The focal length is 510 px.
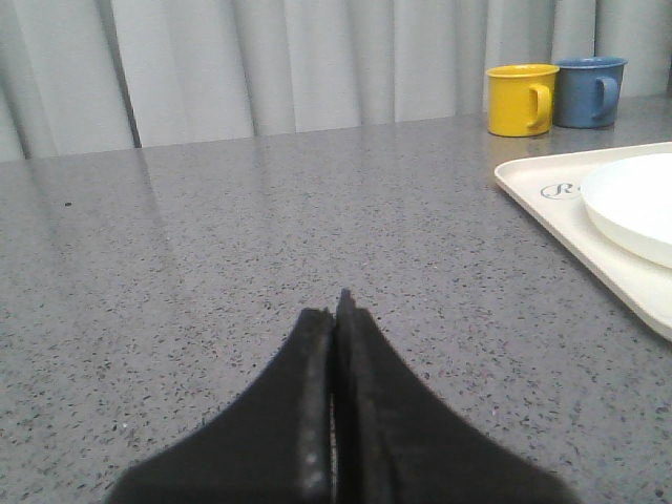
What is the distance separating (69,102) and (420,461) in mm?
727

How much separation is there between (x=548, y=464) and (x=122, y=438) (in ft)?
0.55

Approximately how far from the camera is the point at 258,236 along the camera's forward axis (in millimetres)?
391

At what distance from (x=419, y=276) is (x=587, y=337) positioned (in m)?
0.10

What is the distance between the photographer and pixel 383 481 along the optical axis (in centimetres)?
6.3

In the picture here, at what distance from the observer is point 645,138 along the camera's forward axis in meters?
0.53

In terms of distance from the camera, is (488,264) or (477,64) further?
(477,64)

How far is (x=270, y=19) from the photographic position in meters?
0.66

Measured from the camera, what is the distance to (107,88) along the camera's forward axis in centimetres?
66.8

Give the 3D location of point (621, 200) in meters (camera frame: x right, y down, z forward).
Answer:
(0.201, -0.020, 0.367)

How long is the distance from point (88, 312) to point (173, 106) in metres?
0.43

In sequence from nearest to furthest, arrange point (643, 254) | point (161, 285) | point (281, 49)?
1. point (643, 254)
2. point (161, 285)
3. point (281, 49)

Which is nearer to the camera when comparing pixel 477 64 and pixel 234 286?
pixel 234 286

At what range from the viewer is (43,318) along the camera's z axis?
310mm

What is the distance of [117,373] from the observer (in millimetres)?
254

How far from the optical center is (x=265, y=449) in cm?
6.4

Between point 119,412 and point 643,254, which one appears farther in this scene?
point 643,254

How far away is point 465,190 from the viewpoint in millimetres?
438

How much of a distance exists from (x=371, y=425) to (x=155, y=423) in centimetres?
17.7

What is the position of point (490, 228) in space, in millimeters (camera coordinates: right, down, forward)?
(109, 0, 366)

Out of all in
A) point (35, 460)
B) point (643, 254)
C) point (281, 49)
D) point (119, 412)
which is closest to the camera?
point (35, 460)

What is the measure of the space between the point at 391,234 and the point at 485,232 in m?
0.07

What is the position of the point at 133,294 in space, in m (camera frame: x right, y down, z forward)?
(-0.128, 0.041, 0.326)
